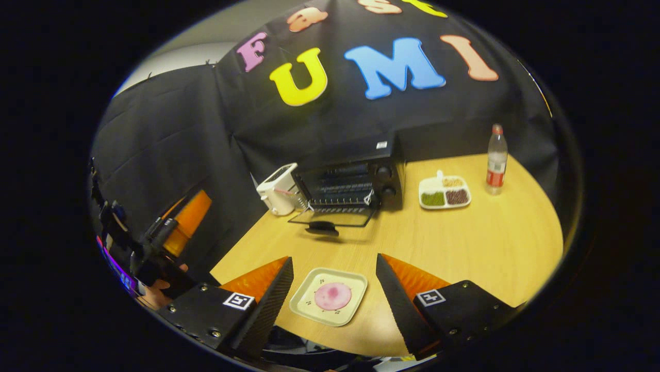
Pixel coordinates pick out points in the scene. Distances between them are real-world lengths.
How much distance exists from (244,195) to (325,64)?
3.452 ft

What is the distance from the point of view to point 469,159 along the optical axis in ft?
1.766

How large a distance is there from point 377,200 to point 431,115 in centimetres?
42.4

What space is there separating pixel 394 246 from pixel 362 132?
51.7 centimetres

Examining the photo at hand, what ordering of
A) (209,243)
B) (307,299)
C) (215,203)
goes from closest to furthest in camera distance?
(307,299) → (209,243) → (215,203)

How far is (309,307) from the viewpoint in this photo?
270mm

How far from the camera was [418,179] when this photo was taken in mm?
589

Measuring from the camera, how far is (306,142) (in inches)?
32.11

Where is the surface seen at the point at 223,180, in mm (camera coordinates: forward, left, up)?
(1043, 798, 77)

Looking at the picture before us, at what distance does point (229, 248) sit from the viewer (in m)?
1.042

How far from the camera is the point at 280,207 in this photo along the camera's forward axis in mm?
669

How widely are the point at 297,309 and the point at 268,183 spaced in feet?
1.811

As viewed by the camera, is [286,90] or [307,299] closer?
[307,299]

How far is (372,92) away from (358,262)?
653 mm

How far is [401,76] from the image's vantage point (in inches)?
16.93

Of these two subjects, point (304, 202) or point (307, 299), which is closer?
point (307, 299)

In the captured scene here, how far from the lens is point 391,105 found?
528 millimetres

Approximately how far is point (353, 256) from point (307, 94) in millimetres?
741

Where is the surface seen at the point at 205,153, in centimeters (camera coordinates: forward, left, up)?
(99.4, 98.4, 31.9)

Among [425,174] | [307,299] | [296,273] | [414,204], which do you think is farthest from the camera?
[425,174]

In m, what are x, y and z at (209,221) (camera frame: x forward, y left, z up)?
(1.004, 0.937, -0.281)

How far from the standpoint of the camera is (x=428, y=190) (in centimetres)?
48.7

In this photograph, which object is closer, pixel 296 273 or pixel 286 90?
pixel 296 273
